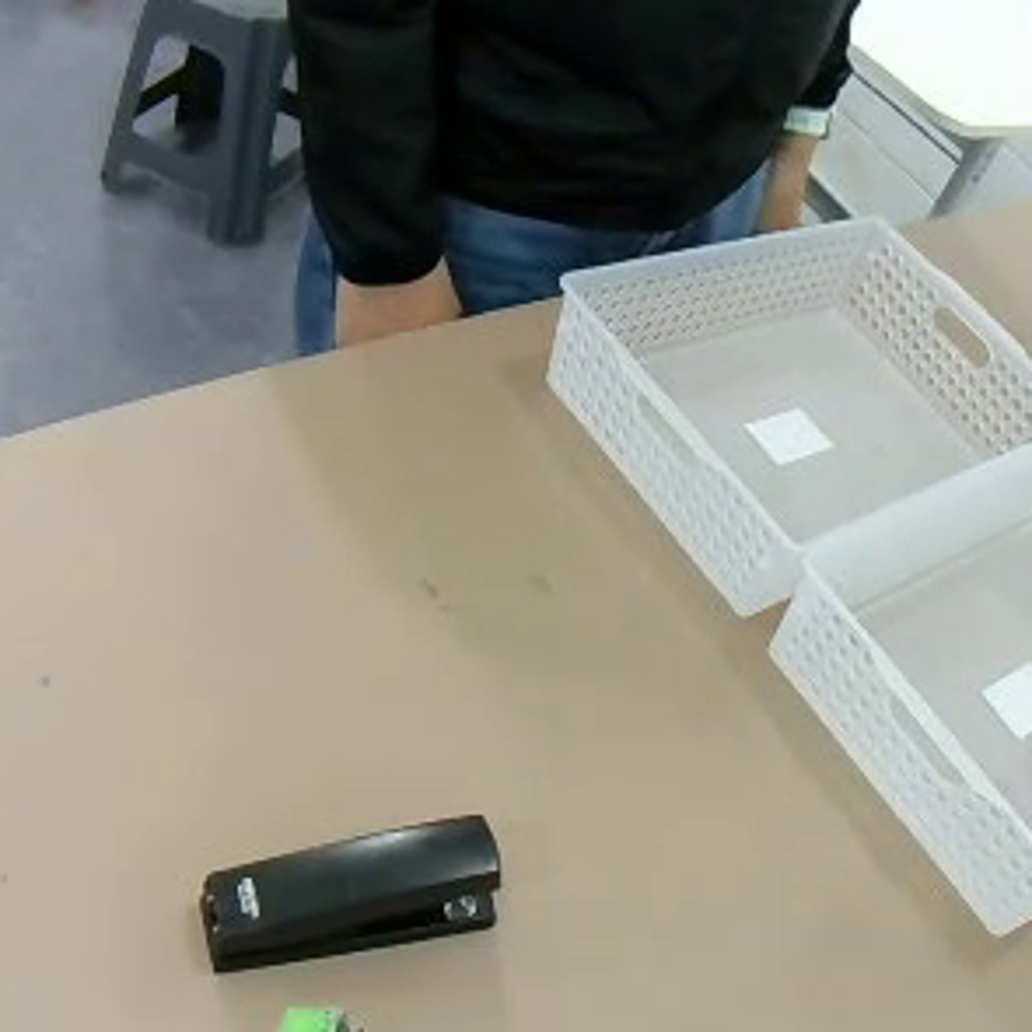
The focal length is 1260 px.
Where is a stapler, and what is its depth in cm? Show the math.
Pixel: (351, 886)
Edges: (200, 919), (500, 869)
Size in pixels = sqrt((500 - 200)**2 + (919 - 869)**2) = 304 px
Real size ~ 11.7 cm
Distance from the camera = focal length * real size / size in pixels = 1260 * 11.7 / 304 = 48.5 cm
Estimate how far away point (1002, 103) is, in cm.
120.9
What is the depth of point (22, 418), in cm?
165.7
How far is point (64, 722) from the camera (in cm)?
50.3
